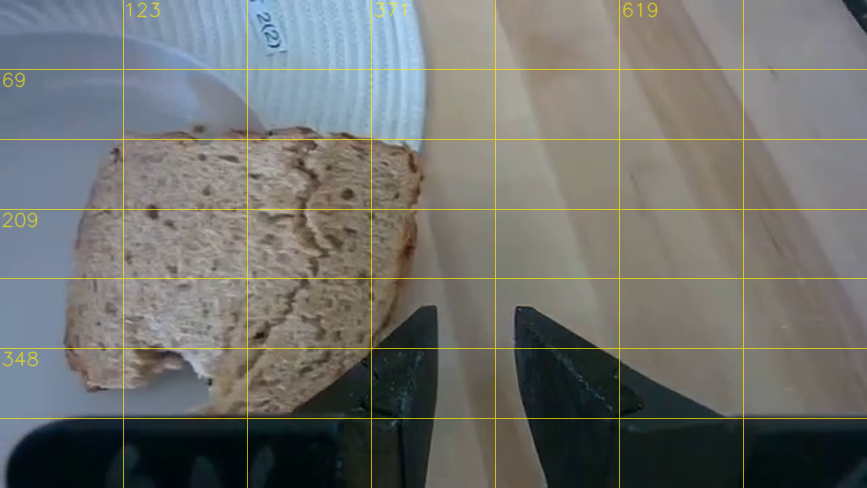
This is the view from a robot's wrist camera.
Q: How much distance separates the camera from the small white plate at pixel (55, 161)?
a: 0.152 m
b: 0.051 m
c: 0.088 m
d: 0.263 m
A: a
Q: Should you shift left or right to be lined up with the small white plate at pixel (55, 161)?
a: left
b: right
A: a
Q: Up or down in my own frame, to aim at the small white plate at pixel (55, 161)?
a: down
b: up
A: b
